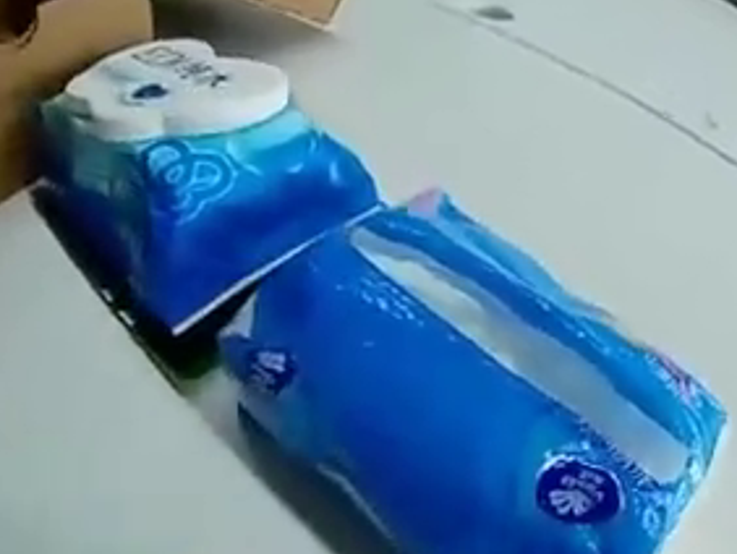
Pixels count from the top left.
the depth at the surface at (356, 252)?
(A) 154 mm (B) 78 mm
A

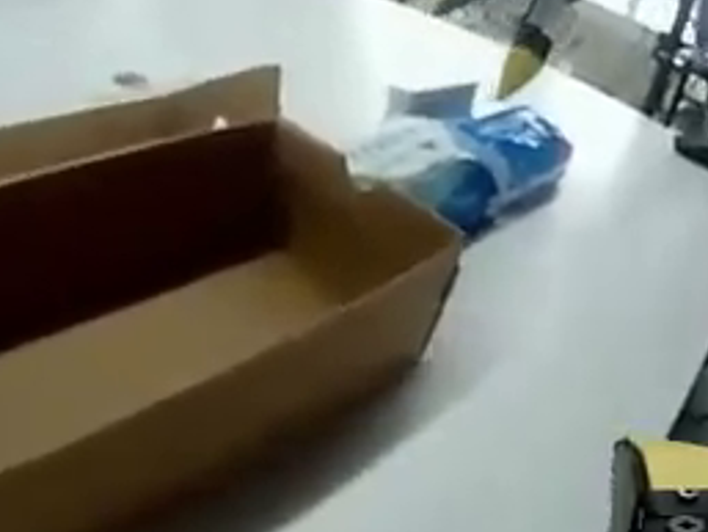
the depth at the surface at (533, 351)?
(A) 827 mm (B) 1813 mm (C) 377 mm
C

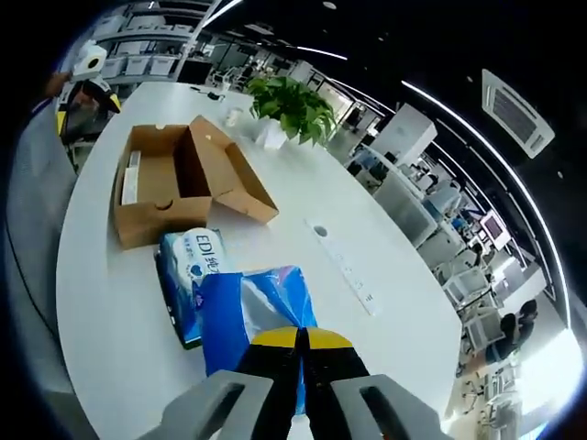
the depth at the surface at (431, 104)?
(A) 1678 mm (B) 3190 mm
B

